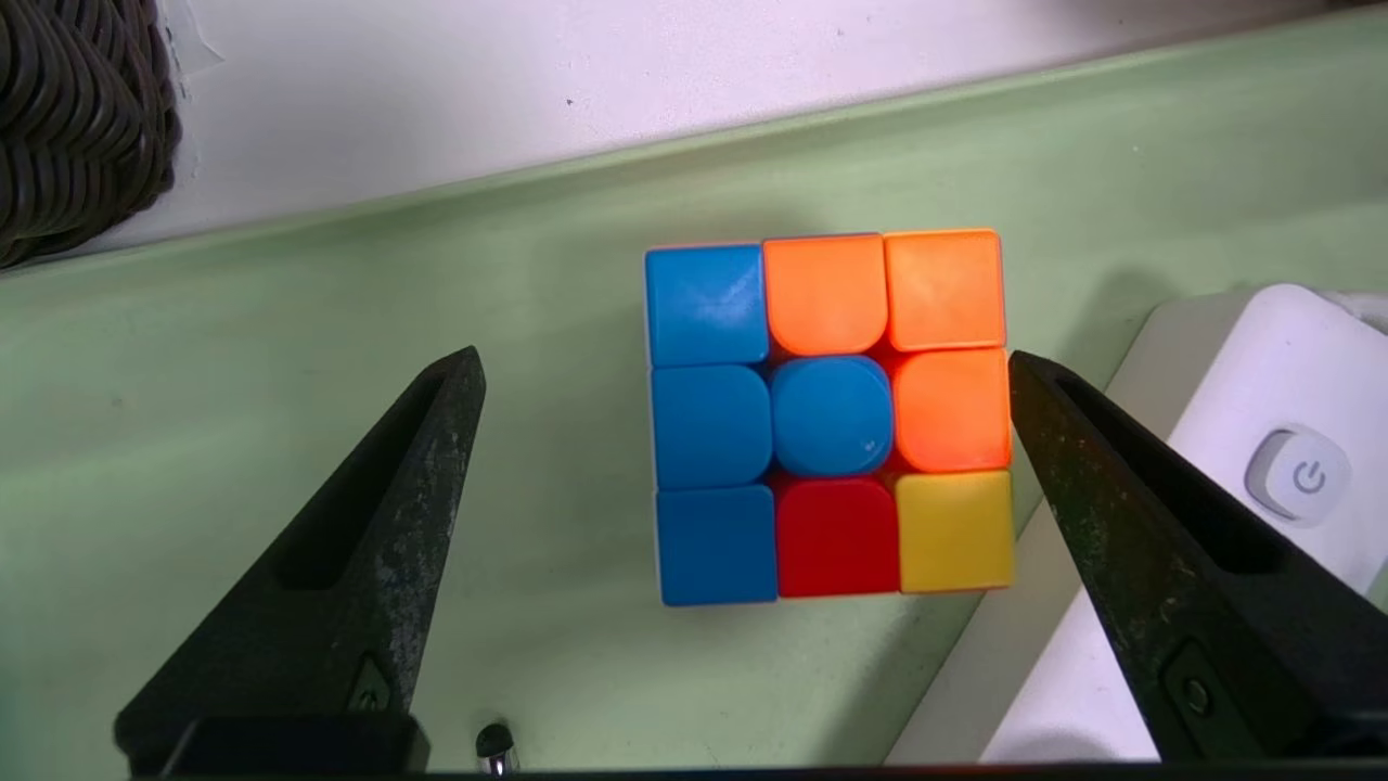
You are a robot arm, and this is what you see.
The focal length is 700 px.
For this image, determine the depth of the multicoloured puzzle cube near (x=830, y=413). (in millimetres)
108 millimetres
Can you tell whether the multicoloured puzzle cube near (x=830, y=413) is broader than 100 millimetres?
no
